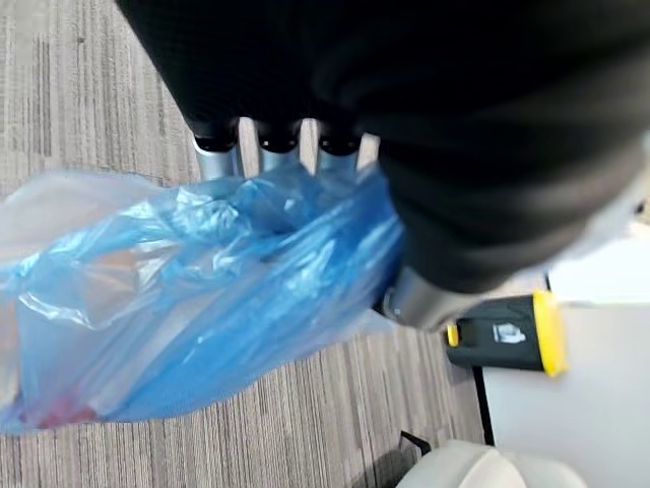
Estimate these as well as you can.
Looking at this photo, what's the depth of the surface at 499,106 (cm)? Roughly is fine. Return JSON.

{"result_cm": 5}

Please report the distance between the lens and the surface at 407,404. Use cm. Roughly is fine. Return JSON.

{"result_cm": 114}

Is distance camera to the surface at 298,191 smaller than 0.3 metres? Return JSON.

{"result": true}

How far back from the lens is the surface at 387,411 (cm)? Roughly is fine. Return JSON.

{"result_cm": 105}

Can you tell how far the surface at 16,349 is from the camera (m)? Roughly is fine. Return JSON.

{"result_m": 0.11}

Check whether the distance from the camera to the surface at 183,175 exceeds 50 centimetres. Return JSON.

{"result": true}

